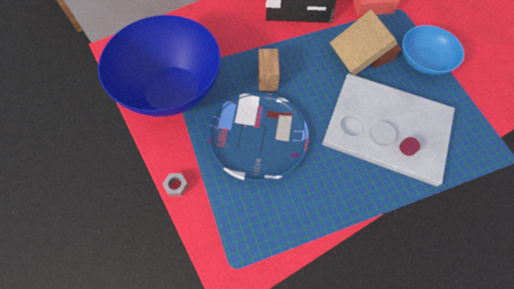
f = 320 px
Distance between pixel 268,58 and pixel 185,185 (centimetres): 25.5 centimetres
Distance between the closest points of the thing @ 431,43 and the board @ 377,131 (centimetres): 4.9 centimetres
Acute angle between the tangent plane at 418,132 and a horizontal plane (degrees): 0°
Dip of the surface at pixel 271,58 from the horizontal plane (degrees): 0°
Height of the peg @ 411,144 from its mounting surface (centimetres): 1.4 centimetres
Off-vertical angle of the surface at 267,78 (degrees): 1°
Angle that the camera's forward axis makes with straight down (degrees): 25°
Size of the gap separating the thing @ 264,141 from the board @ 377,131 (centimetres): 2.5 centimetres
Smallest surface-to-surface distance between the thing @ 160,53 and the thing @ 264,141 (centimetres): 3.2 centimetres
